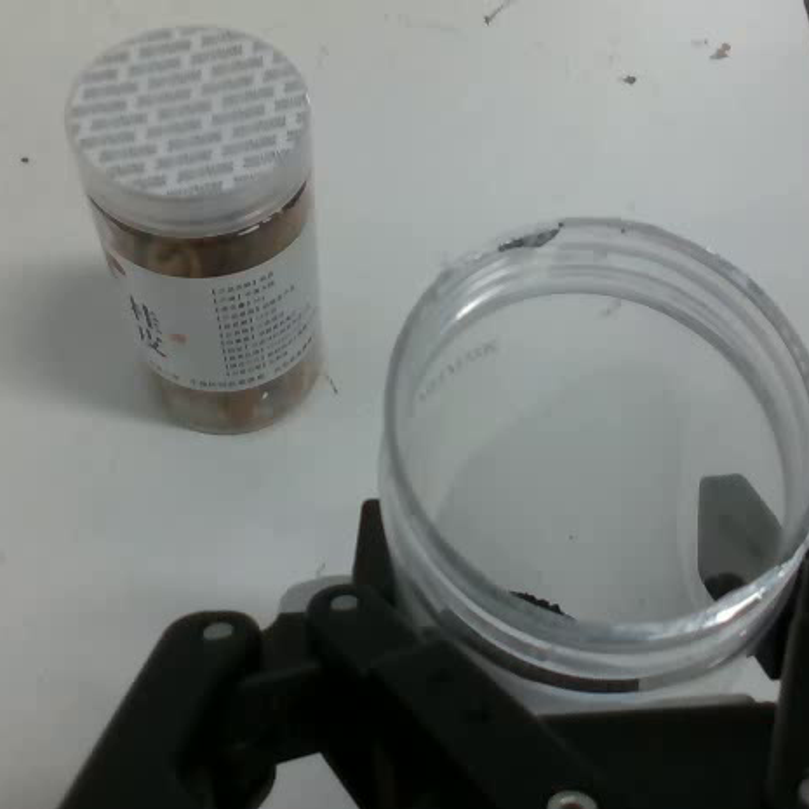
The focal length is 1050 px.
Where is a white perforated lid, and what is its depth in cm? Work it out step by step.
Pixel: (188, 117)
Opposite edges: (69, 136), (308, 126)
Size in pixels = sqrt((308 - 69)^2 + (136 - 126)^2) = 239 px
Real size: about 6.1 cm
Depth = focal length * real size / size in pixels = 1050 * 6.1 / 239 = 26.8 cm
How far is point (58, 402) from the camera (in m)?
0.367
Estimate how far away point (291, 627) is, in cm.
14.7
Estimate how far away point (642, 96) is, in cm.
45.3
